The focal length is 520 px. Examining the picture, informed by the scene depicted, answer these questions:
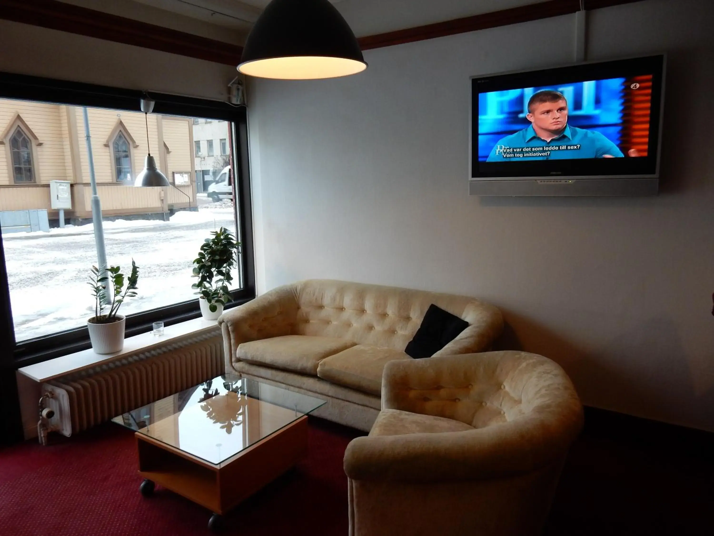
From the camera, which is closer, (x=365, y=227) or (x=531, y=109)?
(x=531, y=109)

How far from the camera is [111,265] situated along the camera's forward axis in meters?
3.88

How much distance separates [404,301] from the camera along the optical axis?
3770 mm

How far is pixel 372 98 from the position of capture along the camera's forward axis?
13.0 feet

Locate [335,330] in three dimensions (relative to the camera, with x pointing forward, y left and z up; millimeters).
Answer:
(3982, 165, -481)

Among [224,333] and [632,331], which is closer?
[632,331]

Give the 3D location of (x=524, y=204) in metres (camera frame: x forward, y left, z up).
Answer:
(3.44, -1.11, 0.42)

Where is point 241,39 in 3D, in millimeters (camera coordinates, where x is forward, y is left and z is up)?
(4523, 1008, 1993)

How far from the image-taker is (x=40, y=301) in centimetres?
353

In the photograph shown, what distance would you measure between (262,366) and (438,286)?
141cm

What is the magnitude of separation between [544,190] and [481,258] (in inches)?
25.8

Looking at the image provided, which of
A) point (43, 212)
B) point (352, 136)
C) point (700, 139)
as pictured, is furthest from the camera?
point (352, 136)

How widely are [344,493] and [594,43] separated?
2.96 metres

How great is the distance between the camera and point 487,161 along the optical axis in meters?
3.43

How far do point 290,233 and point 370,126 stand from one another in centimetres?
122

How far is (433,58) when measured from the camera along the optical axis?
3666mm

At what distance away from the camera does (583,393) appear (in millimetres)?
3406

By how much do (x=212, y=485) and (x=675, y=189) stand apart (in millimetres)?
2988

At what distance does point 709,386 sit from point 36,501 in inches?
149

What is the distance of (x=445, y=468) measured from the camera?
1771 mm

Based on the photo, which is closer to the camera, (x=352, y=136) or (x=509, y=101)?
(x=509, y=101)

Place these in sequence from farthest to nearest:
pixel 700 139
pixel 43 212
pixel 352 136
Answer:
pixel 352 136 → pixel 43 212 → pixel 700 139

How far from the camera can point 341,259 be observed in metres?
4.35
